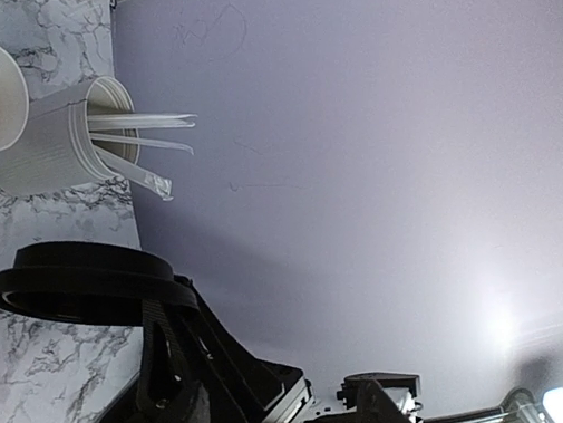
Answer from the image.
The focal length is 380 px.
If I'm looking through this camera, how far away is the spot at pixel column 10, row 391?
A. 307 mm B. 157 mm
A
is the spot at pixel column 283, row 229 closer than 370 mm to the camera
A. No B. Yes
A
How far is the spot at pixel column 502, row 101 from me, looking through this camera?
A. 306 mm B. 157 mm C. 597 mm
C
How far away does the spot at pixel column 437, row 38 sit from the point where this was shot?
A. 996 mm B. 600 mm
B
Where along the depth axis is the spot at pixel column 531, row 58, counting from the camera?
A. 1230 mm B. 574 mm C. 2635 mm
B
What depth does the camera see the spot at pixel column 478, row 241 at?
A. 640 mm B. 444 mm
A
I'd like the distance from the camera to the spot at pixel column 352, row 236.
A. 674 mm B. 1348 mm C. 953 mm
A
